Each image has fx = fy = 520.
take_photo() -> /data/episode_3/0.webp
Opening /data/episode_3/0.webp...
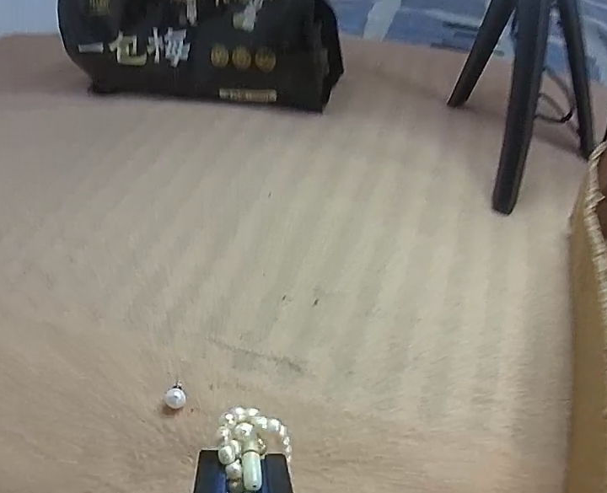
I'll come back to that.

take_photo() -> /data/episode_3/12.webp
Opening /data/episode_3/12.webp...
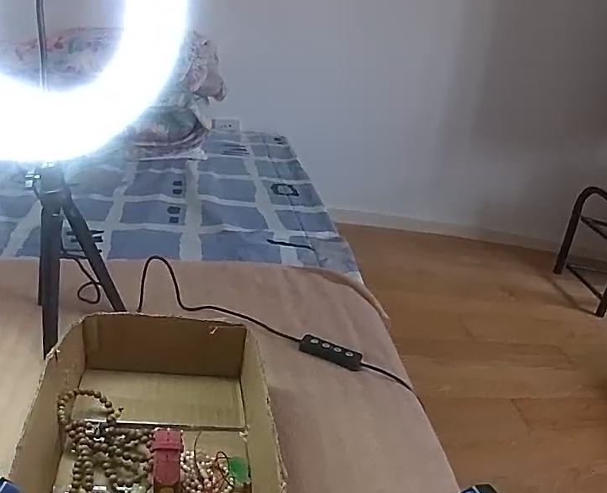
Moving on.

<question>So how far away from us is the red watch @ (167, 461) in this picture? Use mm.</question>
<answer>Approximately 313 mm.</answer>
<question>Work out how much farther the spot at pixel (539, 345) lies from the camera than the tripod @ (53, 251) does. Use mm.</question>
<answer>Approximately 864 mm.</answer>
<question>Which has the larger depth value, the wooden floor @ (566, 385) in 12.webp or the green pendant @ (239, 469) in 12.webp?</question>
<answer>The wooden floor.</answer>
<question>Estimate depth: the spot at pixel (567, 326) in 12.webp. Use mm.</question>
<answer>Approximately 1472 mm.</answer>
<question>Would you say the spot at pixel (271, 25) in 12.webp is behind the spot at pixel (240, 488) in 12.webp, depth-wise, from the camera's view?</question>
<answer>Yep.</answer>
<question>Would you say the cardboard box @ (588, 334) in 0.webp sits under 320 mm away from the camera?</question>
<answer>Yep.</answer>
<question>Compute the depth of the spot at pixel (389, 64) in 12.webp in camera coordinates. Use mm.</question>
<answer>Approximately 1711 mm.</answer>
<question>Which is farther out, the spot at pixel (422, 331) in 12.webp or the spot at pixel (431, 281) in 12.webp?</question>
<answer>The spot at pixel (431, 281) in 12.webp.</answer>
